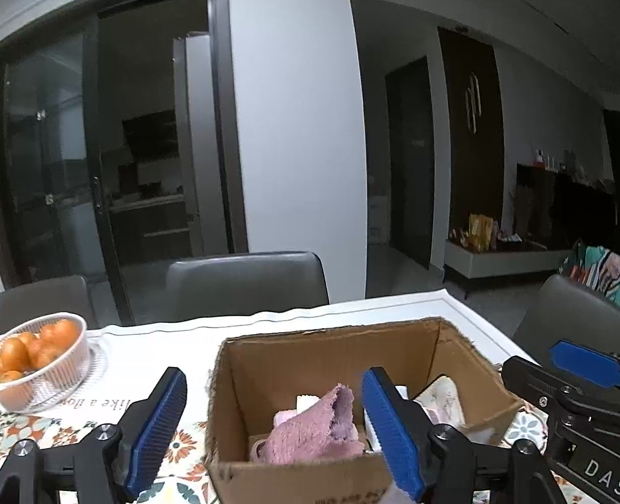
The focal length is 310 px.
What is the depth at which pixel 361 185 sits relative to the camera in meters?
1.438

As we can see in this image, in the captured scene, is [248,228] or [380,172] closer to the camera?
[248,228]

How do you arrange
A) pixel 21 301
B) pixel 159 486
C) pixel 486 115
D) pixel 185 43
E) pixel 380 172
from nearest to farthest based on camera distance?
1. pixel 159 486
2. pixel 21 301
3. pixel 185 43
4. pixel 486 115
5. pixel 380 172

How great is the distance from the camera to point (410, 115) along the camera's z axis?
9.330 feet

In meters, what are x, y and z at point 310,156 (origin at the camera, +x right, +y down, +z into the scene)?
(0.012, -0.435, 1.352)

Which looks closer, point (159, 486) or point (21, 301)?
point (159, 486)

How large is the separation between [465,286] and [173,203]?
115.74 inches

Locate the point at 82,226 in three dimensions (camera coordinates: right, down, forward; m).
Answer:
(-1.193, -0.179, 1.300)

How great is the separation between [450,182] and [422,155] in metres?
0.570

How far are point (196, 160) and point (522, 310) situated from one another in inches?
98.88

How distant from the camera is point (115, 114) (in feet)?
9.056

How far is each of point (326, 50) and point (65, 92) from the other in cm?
134.6

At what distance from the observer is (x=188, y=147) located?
1.452m

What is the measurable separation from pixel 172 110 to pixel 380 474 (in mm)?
3603

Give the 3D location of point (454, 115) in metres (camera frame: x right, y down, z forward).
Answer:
(1.222, -1.158, 2.176)

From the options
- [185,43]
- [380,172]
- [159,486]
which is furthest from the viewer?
[380,172]

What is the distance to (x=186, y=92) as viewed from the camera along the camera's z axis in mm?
1353

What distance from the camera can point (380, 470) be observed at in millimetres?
155

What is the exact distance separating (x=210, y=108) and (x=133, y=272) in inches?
90.65

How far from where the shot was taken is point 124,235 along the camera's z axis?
9.745ft

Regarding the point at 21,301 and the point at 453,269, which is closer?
the point at 21,301

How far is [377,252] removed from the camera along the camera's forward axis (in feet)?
11.094

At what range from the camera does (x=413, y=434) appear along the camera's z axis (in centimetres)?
7.4
